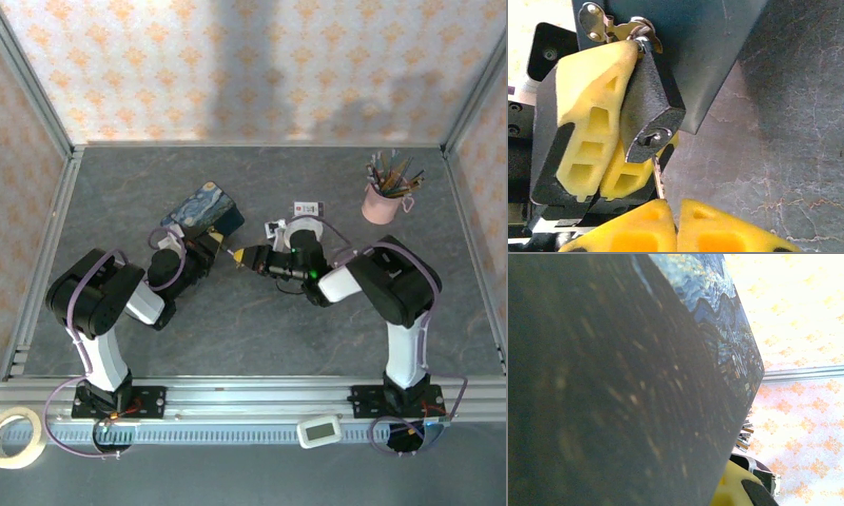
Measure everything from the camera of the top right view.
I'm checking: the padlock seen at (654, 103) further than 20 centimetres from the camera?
No.
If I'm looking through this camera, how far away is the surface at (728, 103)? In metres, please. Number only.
0.233
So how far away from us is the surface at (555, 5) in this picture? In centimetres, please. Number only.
56.1
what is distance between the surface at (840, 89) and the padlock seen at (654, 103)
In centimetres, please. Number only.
9.5
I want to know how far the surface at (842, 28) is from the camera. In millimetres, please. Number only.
146
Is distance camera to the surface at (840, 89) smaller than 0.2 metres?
Yes.
